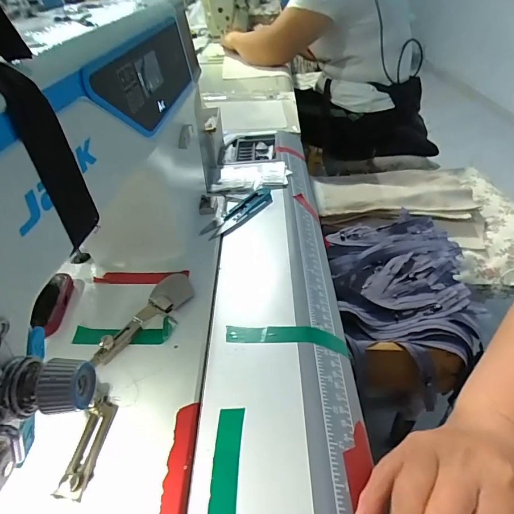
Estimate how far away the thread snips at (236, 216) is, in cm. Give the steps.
Edges: (200, 235), (268, 188)
True span ≈ 10.1 cm
Span in pixels = √((268 - 200)² + (235 - 188)²) = 83 px
Focal length ≈ 380 px
Distance from the camera = focal length · true span / span in pixels = 380 · 10.1 / 83 = 46.2 cm
